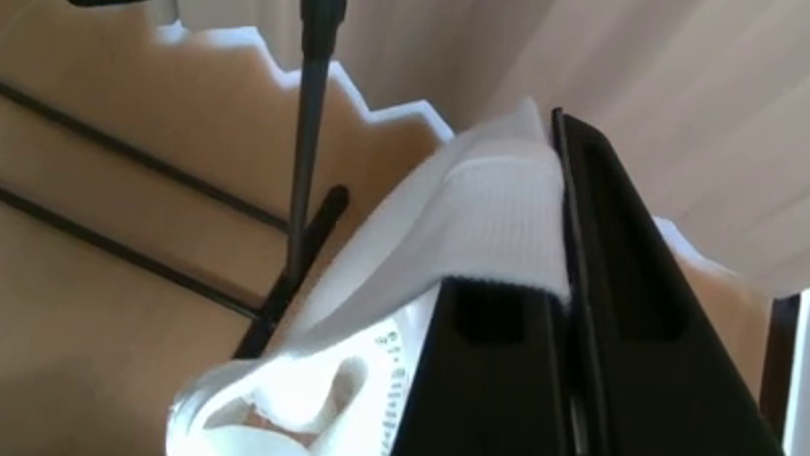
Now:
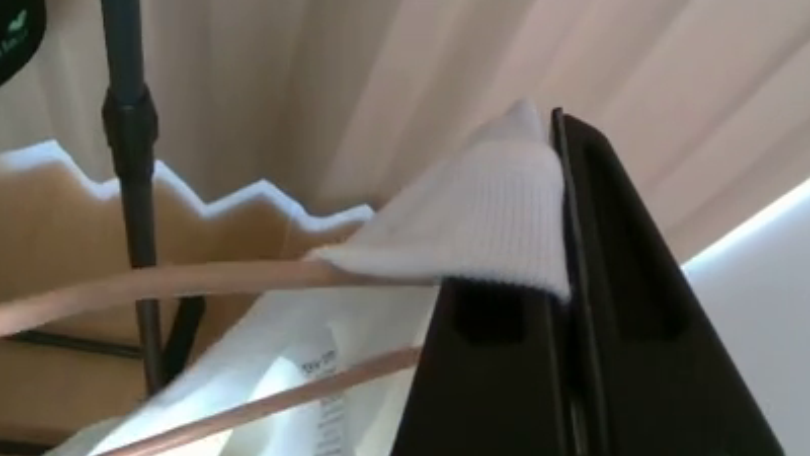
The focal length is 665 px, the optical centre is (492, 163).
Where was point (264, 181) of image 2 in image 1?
[424, 102]
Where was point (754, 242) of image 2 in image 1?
out of view
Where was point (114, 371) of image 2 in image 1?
[264, 238]
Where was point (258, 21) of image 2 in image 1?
out of view
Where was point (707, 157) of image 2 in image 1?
out of view
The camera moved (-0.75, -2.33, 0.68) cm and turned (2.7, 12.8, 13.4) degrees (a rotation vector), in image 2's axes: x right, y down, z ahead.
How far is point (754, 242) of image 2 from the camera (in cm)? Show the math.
Same point in image 1: out of view, so can't triangulate
Estimated depth ≈ 127.3 cm
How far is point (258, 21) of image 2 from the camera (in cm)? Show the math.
Same point in image 1: out of view, so can't triangulate
Estimated depth ≈ 93.2 cm
